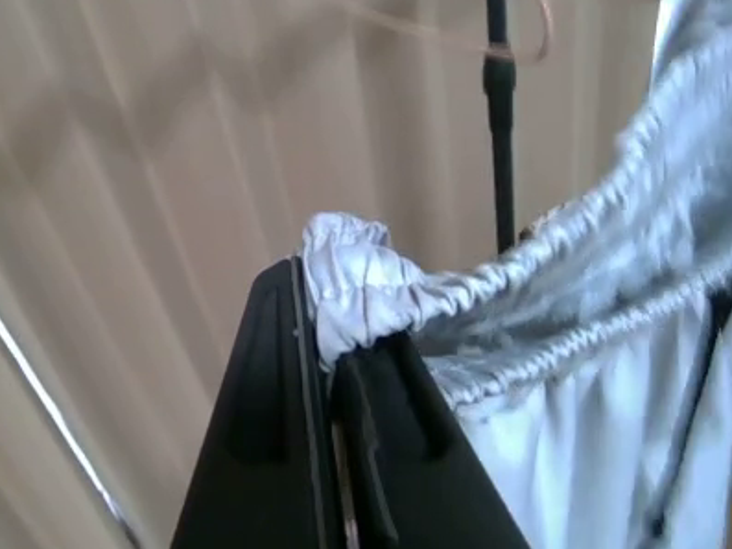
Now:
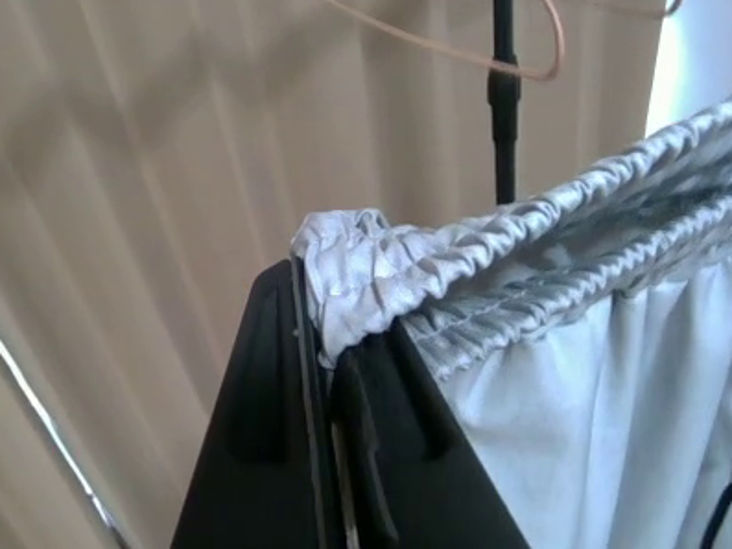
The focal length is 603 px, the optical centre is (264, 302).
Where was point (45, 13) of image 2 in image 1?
[48, 13]
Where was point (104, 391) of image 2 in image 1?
[110, 385]
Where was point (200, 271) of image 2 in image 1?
[202, 266]
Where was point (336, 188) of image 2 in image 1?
[336, 183]
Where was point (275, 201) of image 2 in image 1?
[276, 196]
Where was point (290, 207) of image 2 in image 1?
[289, 208]
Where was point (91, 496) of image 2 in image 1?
[100, 490]
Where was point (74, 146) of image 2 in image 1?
[78, 143]
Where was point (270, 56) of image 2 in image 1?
[268, 52]
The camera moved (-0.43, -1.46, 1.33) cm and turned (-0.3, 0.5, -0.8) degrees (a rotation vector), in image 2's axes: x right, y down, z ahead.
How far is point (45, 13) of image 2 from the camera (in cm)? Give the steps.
In image 1: (48, 13)
Lens distortion: small
Corrected for the turn = (48, 13) rotated by (0.3, -0.5, 0.8) degrees = (46, 5)
Parallax in y = 5 − 13 = -8 px, too small to triangulate
Depth by eye ≈ 63.2 cm
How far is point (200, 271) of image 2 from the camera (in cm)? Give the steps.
In image 1: (202, 266)
Lens distortion: small
Corrected for the turn = (202, 266) rotated by (0.3, -0.5, 0.8) degrees = (197, 262)
Parallax in y = 262 − 271 = -9 px, too small to triangulate
Depth by eye ≈ 86.2 cm
